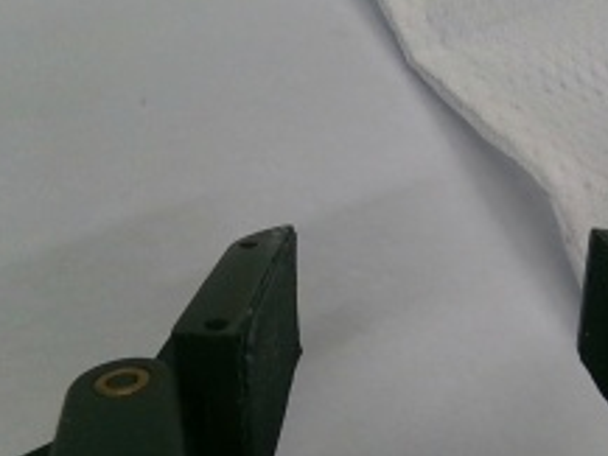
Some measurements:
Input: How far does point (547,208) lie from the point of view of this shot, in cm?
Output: Depth: 16.3 centimetres.
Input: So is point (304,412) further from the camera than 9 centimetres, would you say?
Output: yes
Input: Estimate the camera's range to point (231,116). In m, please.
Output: 0.160 metres.
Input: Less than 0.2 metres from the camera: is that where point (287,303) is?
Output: yes
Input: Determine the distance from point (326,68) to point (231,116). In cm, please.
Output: The distance is about 3.0 centimetres.
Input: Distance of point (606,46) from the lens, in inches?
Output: I'd estimate 7.2 inches.
